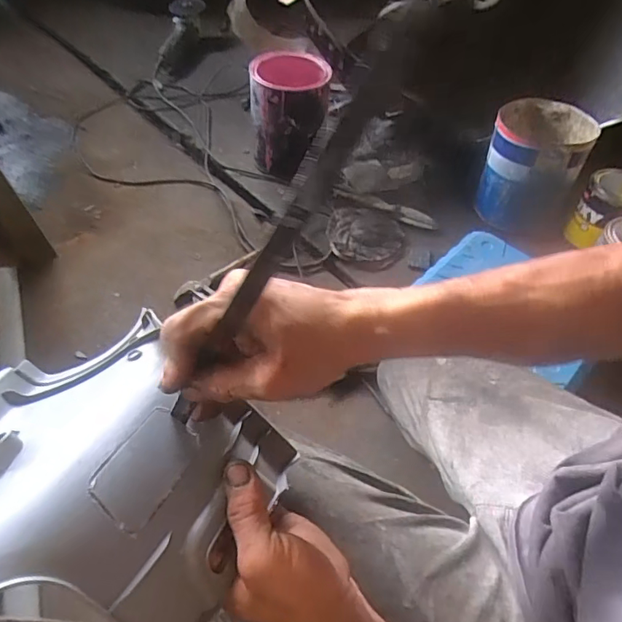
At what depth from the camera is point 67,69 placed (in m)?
1.288

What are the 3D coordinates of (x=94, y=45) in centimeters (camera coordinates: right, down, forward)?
(-60.4, -74.1, 138.4)

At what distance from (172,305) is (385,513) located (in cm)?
58.7

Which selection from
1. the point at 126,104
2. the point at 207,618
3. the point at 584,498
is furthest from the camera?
the point at 126,104

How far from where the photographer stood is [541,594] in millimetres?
324

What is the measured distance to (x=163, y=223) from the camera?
0.959 m

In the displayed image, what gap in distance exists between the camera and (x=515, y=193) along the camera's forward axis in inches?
35.72

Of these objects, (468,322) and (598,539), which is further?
(598,539)

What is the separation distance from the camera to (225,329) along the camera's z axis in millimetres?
261

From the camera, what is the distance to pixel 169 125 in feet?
3.907

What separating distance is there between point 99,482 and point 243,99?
3.677 ft

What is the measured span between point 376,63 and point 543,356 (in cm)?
105.1

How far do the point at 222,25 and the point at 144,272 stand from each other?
3.436 feet

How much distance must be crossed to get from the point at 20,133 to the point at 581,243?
47.89 inches

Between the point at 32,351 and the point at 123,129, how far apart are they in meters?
0.637

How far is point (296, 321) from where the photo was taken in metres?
0.259

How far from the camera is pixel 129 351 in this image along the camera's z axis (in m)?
0.334

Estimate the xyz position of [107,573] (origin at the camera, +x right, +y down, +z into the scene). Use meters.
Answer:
(-0.099, 0.128, 0.241)

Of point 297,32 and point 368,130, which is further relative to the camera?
point 297,32

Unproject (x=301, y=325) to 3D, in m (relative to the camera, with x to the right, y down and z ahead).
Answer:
(-0.005, 0.008, 0.260)

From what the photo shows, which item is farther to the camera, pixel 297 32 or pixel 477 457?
pixel 297 32

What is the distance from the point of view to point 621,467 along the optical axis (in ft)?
1.257

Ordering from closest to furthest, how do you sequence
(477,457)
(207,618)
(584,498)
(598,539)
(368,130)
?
(207,618), (598,539), (584,498), (477,457), (368,130)
